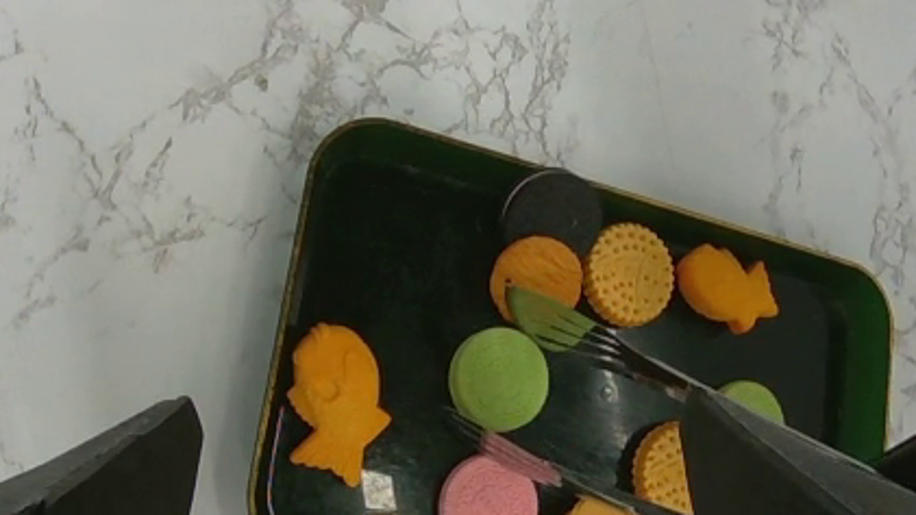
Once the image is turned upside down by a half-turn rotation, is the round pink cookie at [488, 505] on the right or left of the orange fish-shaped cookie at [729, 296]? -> right
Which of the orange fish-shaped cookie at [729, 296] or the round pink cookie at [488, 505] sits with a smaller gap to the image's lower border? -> the round pink cookie
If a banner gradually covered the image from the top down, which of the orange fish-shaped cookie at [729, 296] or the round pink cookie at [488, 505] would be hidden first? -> the orange fish-shaped cookie
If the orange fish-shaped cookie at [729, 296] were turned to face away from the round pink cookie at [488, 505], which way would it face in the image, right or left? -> right
